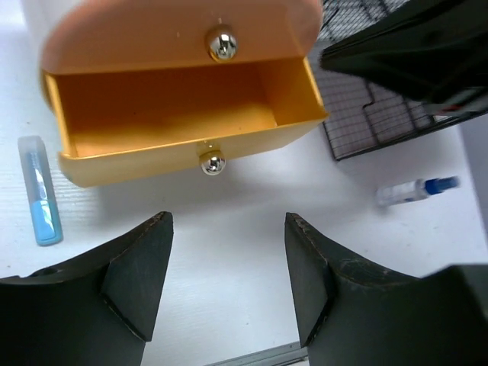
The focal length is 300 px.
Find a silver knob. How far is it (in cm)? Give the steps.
Position in the image: (223, 46)
Edge pixels: (211, 56), (235, 39)
Span in pixels = √((235 - 211)² + (56 - 39)²) = 29 px
Physical span ≈ 2.0 cm
Depth = focal length · physical span / span in pixels = 300 · 2.0 / 29 = 20.7 cm
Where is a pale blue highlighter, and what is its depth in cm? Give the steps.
Position in the image: (48, 232)
Edge pixels: (30, 136), (50, 244)
Span in pixels = √((50 - 30)² + (244 - 136)²) = 110 px
Physical span ≈ 12.4 cm
Depth = focal length · physical span / span in pixels = 300 · 12.4 / 110 = 33.8 cm
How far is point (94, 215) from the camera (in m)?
0.342
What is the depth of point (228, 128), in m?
0.315
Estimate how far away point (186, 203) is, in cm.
38.5
